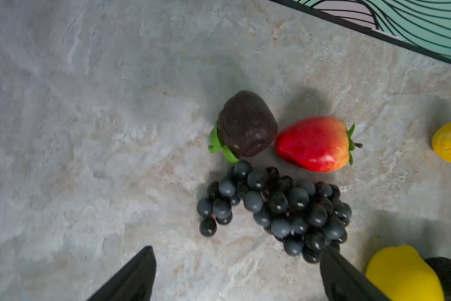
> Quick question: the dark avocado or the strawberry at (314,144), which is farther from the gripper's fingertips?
the strawberry
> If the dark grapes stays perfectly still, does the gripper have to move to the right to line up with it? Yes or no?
yes
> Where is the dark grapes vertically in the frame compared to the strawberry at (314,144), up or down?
down
